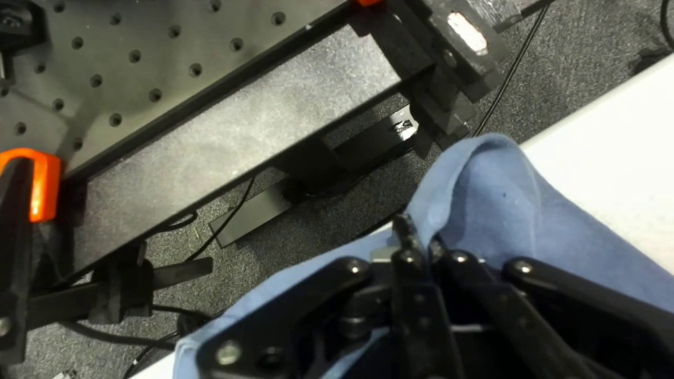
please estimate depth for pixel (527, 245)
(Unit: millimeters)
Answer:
164
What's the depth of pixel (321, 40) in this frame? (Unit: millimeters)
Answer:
208
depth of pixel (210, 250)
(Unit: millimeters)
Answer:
992
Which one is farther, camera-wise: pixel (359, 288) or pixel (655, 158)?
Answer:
pixel (655, 158)
